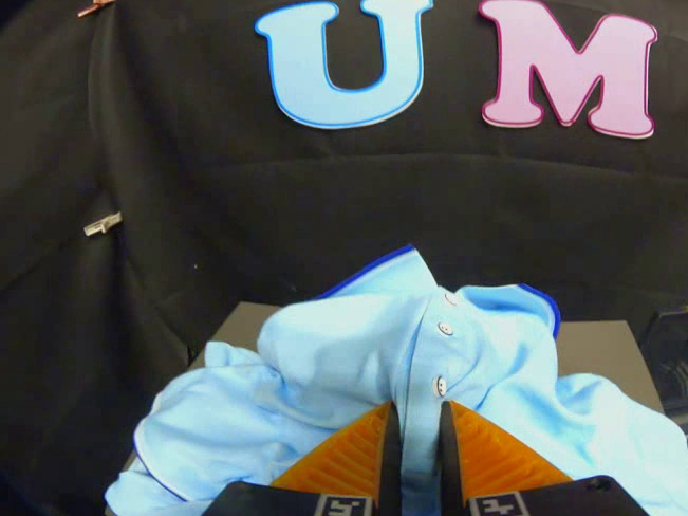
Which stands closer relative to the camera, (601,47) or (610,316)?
(601,47)

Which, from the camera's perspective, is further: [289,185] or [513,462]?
[289,185]

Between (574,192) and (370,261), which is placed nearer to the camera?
(574,192)

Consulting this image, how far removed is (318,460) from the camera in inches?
3.67

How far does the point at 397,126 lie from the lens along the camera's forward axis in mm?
584

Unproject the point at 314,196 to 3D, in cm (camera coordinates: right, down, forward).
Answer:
(-6.4, -14.3, 69.8)

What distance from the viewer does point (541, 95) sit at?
0.49 metres

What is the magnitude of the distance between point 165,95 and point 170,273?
0.52 metres

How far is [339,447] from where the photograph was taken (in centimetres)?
10.2

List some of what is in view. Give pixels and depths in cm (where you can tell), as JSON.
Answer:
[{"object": "light blue polo shirt", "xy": [330, 364]}, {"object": "booth wall", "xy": [414, 205], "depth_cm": 67.1}, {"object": "grey board", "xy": [599, 348], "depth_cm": 22.0}]

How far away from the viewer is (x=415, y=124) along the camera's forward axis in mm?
576

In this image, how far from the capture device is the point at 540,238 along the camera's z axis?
65.5 centimetres

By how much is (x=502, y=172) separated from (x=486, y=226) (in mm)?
137

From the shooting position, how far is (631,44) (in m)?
0.35

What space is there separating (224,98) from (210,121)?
0.202 ft

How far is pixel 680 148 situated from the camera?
1.434ft

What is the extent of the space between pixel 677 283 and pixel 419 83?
2.965ft

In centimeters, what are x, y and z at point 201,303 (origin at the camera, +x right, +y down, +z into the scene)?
(-42.3, 14.8, 94.7)
